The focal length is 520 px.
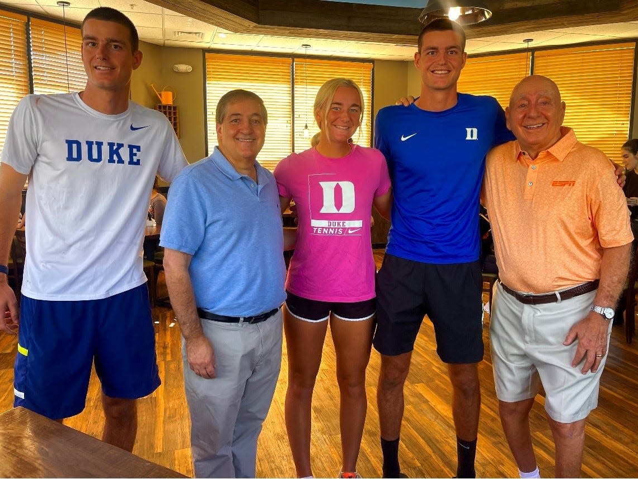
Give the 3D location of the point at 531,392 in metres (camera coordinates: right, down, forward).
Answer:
(0.86, 0.62, 2.09)

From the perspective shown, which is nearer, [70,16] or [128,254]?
[128,254]

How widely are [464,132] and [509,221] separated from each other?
1.38ft

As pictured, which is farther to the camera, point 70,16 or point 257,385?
point 70,16

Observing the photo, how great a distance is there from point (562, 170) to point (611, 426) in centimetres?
187

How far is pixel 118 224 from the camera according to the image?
185 cm

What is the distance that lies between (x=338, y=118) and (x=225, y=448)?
1.30 metres

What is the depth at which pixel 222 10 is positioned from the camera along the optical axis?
16.9 feet

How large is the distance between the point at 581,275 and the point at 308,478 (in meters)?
1.39

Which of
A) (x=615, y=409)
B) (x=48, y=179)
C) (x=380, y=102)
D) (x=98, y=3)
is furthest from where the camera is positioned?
(x=380, y=102)

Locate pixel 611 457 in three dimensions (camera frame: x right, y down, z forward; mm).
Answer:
(1470, 1095, 2601)

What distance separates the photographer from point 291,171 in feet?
6.79

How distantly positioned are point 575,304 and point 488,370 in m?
2.00

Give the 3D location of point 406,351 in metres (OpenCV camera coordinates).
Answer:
(0.37, 0.48, 2.23)

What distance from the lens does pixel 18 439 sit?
1167mm

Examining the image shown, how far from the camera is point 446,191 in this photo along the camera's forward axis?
6.91 ft

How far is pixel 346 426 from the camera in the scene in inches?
88.8

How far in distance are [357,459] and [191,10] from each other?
14.3 ft

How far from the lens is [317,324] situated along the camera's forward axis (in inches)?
82.0

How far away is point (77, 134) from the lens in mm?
1809

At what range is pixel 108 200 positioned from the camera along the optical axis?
6.01ft

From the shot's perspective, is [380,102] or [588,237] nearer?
[588,237]

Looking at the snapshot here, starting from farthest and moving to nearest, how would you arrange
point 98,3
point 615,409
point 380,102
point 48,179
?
point 380,102, point 98,3, point 615,409, point 48,179
